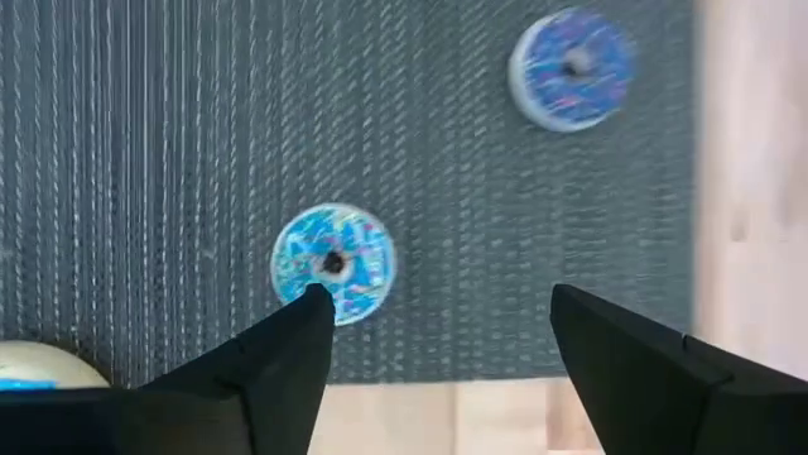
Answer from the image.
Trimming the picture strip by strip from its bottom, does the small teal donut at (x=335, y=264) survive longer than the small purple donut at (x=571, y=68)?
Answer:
no
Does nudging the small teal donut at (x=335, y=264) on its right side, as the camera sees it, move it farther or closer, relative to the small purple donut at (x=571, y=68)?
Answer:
farther
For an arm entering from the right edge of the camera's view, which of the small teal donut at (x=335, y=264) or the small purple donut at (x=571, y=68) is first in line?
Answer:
the small purple donut
